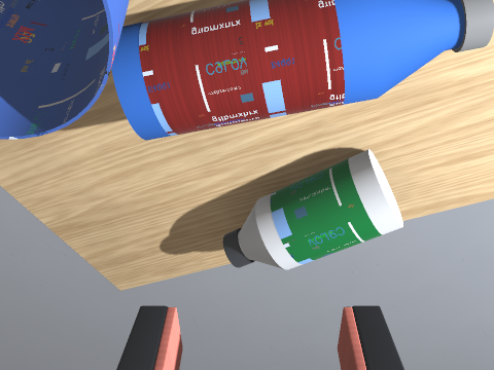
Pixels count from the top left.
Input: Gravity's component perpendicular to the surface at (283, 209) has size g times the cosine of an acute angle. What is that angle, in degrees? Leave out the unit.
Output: 76
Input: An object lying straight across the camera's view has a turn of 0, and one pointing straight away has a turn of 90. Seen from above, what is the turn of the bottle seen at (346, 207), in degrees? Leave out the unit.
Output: 33
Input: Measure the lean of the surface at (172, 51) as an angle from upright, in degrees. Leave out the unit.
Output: 38
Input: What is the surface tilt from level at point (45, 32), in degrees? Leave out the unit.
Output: 86
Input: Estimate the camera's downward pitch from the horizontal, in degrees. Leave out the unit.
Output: 45
